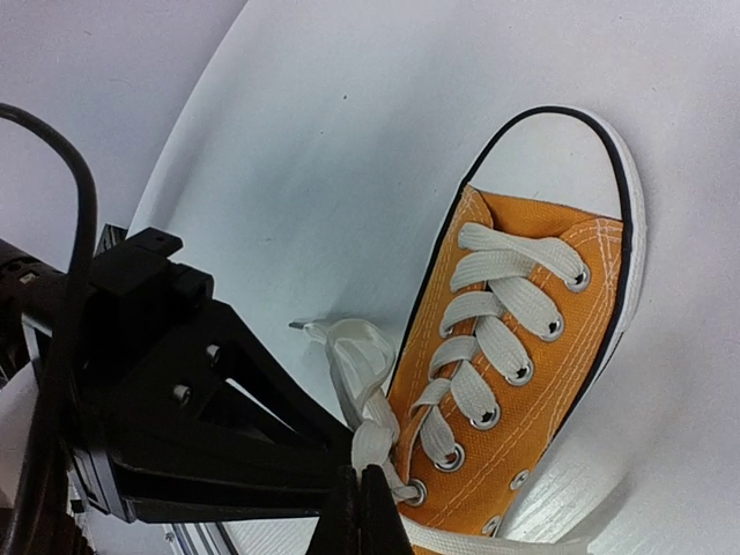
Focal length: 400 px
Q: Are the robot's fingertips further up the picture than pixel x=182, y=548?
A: yes
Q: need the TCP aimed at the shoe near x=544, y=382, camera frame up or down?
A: up
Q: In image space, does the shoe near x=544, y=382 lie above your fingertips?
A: yes
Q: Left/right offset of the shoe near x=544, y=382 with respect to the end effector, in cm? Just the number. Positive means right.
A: 5.3
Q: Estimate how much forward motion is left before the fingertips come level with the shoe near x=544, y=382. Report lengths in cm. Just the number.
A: 2.3
